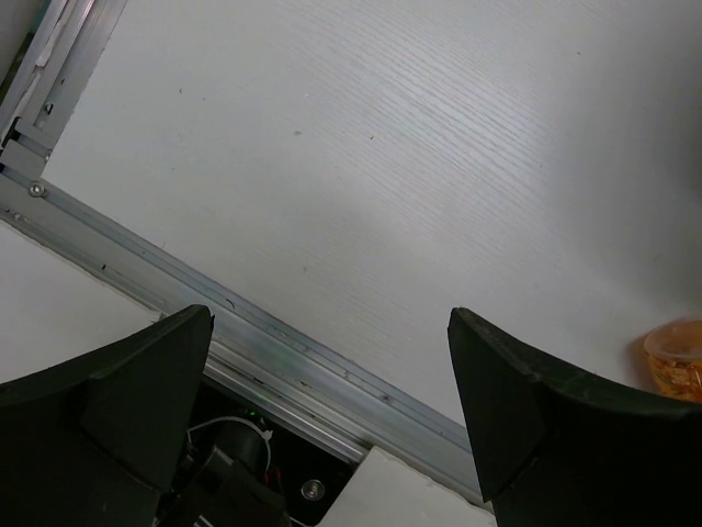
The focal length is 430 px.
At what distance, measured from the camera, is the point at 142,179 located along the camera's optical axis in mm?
333

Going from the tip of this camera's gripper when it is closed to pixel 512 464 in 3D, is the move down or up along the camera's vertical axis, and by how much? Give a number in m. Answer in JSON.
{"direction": "down", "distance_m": 0.026}

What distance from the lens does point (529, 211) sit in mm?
336

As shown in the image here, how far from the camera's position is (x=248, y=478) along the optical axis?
0.26m

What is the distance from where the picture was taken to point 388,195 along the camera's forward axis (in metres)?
0.34

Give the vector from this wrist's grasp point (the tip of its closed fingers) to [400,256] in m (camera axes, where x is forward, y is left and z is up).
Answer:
(0.193, -0.052, 0.026)

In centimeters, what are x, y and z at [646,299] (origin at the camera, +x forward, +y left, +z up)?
(34.7, -24.8, -2.6)

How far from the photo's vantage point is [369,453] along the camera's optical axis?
36.4cm

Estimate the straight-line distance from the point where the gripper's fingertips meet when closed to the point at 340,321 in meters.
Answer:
0.20

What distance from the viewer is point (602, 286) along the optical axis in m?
0.34

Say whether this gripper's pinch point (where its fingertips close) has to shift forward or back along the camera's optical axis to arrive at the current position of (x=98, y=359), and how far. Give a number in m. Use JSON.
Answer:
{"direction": "back", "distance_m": 0.054}

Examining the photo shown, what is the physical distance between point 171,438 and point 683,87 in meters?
0.41

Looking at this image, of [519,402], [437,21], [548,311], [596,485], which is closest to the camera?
[596,485]

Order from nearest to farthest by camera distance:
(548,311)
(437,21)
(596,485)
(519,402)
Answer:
(596,485)
(519,402)
(437,21)
(548,311)

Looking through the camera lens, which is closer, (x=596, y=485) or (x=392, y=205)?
(x=596, y=485)

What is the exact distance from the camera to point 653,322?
0.35 meters

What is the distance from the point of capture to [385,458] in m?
0.36

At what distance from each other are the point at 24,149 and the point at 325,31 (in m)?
0.26

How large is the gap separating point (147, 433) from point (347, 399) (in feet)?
0.91

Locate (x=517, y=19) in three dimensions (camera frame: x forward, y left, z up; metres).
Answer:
(0.313, -0.128, 0.182)

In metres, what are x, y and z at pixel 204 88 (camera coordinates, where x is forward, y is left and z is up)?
(0.322, 0.104, 0.135)

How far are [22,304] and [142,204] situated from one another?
12.7 centimetres

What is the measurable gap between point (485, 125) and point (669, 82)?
140mm

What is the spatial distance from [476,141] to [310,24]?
0.494 ft

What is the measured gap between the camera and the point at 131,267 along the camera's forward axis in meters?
0.35

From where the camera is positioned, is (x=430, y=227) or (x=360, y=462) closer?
(x=430, y=227)
